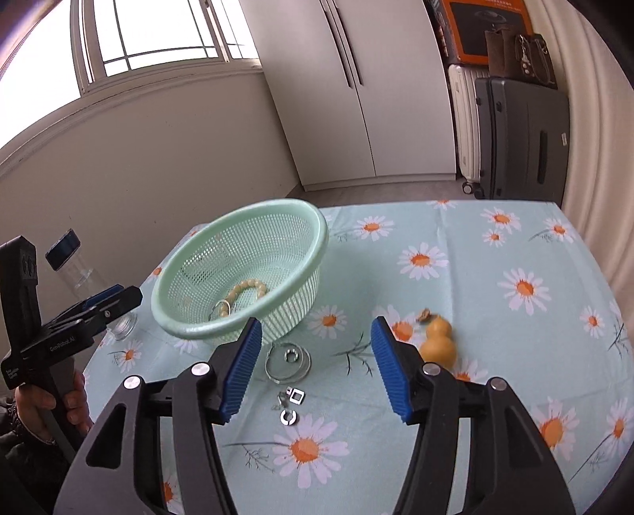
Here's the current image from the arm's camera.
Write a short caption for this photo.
Gripper over a flowery tabletop
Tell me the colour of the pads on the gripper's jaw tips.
The pads on the jaw tips are blue.
Which of the square charm at column 296, row 395 or the spot at column 489, row 231 is the shorter distance from the camera?
The square charm at column 296, row 395 is in front.
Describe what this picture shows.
A black gripper reaches over a table with a daisy-print cloth holding a pale green basket with a beaded bracelet in it, a small gourd and some metal rings, with a clear bottle, a hand holding another black device, a wardrobe and suitcases also in view.
